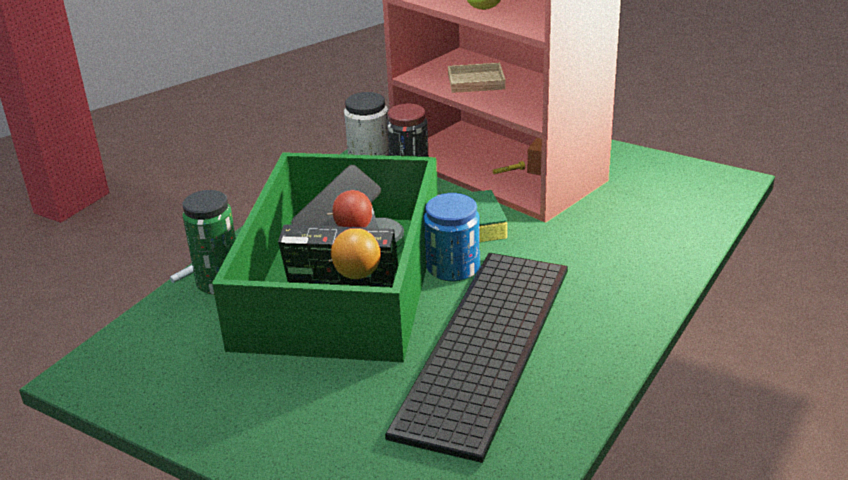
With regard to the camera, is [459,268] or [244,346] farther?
[459,268]

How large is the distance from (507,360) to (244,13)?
3435 millimetres

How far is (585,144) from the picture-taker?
173.6 cm

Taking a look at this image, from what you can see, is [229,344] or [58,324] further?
[58,324]

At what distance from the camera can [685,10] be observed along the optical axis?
4.956 metres

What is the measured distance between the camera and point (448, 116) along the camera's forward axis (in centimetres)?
200.4

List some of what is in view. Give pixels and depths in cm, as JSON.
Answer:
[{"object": "tray", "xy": [476, 77], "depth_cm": 182.8}]

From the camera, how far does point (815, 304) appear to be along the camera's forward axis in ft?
9.747

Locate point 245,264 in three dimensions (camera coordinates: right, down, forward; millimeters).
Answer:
(-263, 36, 1514)

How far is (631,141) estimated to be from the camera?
3.855 metres

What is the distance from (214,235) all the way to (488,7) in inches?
22.64

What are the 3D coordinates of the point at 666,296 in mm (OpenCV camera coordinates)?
(364, 85, 1542)

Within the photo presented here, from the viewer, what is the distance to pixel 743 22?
188.92 inches

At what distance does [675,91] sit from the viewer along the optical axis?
4.203m

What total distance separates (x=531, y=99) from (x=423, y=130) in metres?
0.192

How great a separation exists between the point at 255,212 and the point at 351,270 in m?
0.204

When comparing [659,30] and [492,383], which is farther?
[659,30]

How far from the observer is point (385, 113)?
71.83 inches
